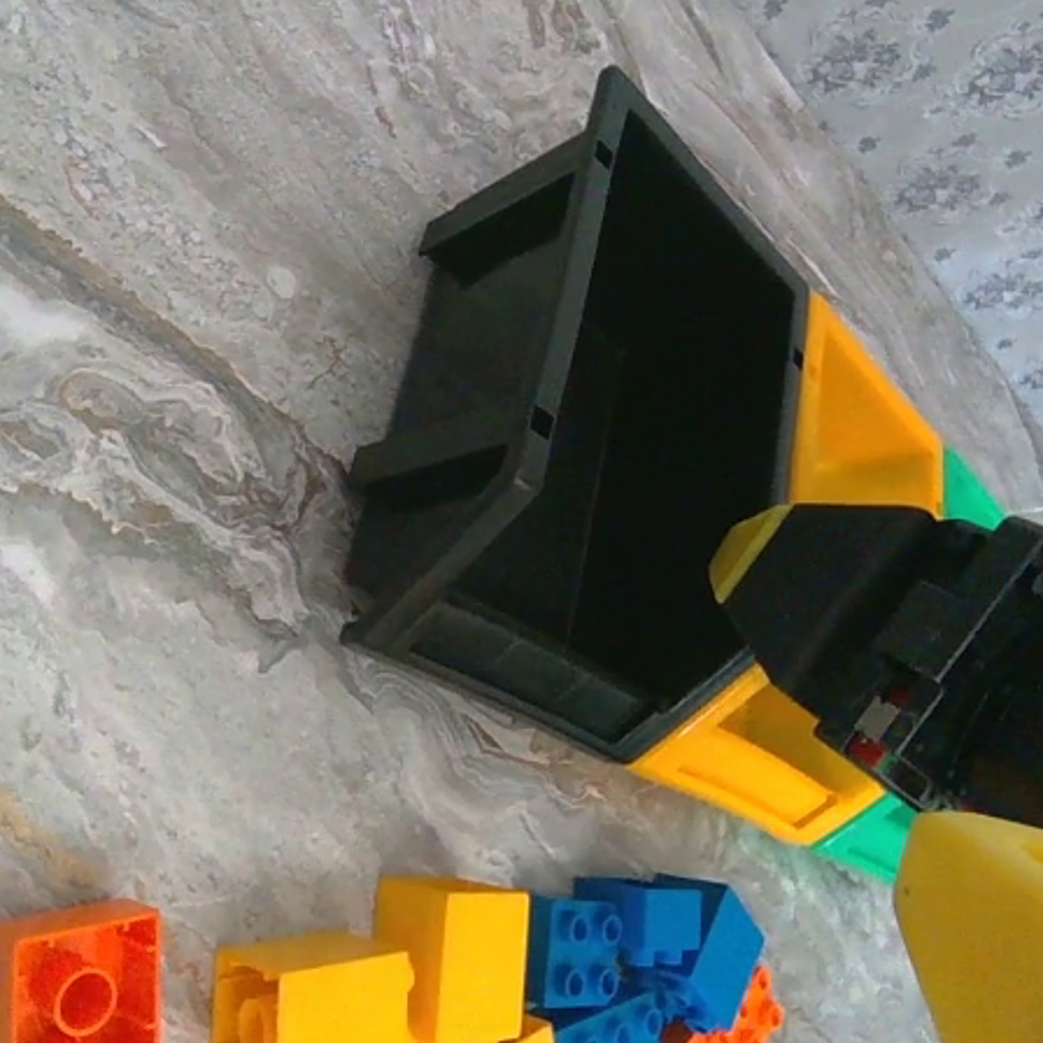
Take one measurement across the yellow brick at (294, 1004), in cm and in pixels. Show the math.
True size ≈ 4.8 cm
Opposite edges: (215, 1004), (406, 1004)
Size in pixels = 406 - 215 = 191 px
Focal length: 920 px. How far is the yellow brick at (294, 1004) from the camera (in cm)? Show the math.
Distance = focal length · true size / size in pixels = 920 · 4.8 / 191 = 23.1 cm
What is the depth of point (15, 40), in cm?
23.3
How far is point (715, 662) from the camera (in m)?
0.282
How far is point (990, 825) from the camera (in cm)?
8.4
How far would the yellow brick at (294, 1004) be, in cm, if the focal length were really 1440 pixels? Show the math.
Distance = focal length · true size / size in pixels = 1440 · 4.8 / 191 = 36.2 cm
